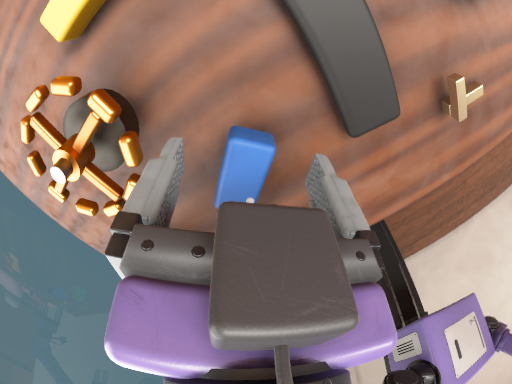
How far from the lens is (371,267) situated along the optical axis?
0.236 feet

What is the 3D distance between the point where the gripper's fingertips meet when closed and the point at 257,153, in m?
0.015

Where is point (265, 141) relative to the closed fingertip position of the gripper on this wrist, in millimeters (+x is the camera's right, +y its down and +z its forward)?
(13, -17, 13)

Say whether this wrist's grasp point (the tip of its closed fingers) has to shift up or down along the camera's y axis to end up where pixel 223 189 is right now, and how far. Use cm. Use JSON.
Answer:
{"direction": "down", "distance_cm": 2.1}

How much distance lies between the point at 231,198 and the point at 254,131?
65 mm

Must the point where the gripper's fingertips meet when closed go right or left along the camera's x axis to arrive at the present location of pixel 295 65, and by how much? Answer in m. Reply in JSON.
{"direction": "right", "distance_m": 0.037}

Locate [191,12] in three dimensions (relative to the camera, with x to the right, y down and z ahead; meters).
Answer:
(-0.047, -0.132, 0.115)

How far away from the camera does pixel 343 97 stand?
0.150 metres

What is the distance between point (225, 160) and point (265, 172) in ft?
0.115

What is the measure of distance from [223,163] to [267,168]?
1.45 inches

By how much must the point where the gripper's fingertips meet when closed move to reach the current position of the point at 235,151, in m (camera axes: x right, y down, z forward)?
(-0.010, -0.009, 0.010)

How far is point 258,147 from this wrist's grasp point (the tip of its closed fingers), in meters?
0.016

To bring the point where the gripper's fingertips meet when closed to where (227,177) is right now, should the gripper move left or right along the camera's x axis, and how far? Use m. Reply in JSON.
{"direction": "left", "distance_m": 0.019}

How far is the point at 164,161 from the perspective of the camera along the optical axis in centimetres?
11.5

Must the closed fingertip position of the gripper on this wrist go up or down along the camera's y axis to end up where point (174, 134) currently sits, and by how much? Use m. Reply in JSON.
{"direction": "up", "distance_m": 0.030}

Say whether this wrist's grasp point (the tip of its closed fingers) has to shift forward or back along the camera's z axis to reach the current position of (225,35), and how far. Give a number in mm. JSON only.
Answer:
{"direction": "back", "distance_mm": 26}

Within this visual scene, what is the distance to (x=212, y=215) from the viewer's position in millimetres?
257

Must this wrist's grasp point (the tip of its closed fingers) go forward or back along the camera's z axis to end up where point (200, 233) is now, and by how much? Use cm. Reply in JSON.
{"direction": "back", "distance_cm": 8.4}

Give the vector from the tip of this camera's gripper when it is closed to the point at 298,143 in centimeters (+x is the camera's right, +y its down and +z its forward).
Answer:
(4.6, -2.3, 4.1)

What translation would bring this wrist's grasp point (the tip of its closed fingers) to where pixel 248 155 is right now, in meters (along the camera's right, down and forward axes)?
(0.000, -0.006, 0.013)
